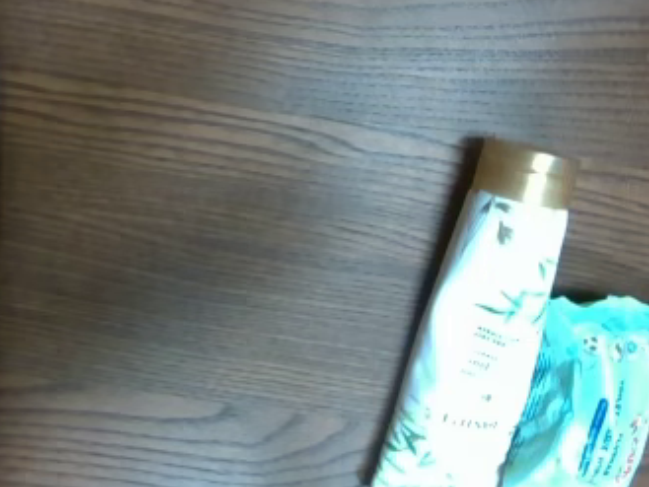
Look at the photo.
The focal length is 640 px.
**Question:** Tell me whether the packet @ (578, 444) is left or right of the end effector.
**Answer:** right

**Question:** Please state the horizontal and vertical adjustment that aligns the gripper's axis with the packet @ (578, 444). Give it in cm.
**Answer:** right by 13.8; down by 20.2

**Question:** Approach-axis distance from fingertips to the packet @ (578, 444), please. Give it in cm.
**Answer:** 16.3

